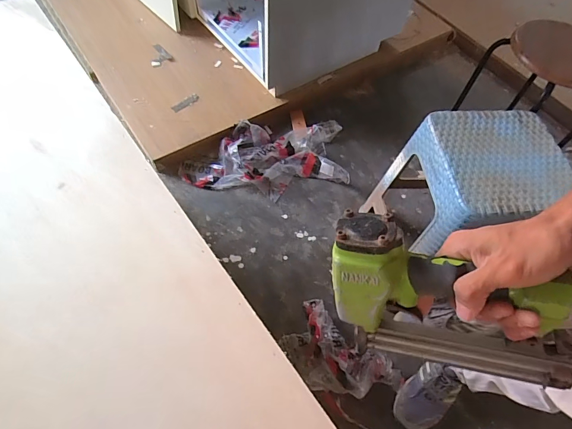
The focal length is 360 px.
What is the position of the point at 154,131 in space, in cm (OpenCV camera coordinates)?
(-43.3, -27.4, 120.0)

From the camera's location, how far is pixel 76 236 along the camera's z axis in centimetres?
44.7

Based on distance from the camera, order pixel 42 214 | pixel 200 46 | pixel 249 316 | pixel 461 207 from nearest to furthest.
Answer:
pixel 249 316 → pixel 42 214 → pixel 461 207 → pixel 200 46

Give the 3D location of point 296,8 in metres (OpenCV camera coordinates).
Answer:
(0.036, -0.666, 1.148)

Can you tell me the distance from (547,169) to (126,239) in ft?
2.572

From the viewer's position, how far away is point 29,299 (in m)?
0.406

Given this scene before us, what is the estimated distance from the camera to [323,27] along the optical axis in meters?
1.340

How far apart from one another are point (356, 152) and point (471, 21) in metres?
0.945

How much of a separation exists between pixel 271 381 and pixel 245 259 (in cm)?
69.7

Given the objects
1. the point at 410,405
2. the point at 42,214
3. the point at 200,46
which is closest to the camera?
the point at 42,214

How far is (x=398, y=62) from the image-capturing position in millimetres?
1449

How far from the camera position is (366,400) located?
87.7 centimetres

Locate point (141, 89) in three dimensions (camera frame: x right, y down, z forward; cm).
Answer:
(-50.8, -44.2, 128.7)

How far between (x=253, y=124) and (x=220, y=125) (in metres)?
0.117

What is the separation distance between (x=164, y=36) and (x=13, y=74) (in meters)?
0.974

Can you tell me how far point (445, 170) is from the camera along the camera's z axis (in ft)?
2.304

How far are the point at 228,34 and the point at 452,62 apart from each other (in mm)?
964

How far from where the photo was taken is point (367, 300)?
1.050 ft

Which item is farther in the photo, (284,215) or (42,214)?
(284,215)

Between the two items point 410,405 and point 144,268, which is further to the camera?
point 410,405

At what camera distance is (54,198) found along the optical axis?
0.471 meters

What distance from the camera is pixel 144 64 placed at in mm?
1363

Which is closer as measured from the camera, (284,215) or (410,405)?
(410,405)
